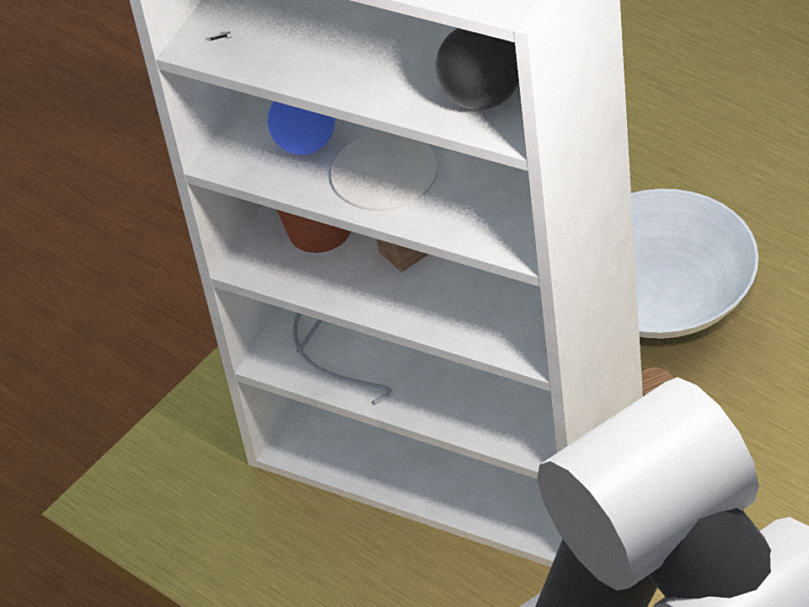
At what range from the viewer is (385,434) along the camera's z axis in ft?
7.74

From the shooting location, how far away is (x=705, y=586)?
165.2cm

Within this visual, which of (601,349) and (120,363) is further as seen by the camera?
(120,363)

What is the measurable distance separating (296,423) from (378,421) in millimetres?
196

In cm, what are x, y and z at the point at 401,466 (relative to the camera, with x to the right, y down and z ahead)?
(-0.3, 15.5, 233.0)

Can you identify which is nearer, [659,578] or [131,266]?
[659,578]

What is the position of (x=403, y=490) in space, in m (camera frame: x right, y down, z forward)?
(-0.001, 0.177, 2.311)

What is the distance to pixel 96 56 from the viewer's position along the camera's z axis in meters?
4.17

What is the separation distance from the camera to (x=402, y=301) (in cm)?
211.5

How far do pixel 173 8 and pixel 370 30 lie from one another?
0.16m

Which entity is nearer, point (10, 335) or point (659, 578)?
point (659, 578)

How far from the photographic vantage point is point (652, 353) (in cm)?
240.3

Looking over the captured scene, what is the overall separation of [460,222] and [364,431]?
0.43 m

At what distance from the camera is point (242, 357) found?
2.26 meters

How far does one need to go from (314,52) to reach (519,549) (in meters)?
0.55

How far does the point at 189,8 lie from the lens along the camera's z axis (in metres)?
1.99

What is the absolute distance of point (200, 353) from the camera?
369.9 cm

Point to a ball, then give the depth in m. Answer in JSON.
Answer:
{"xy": [477, 69], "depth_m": 1.834}
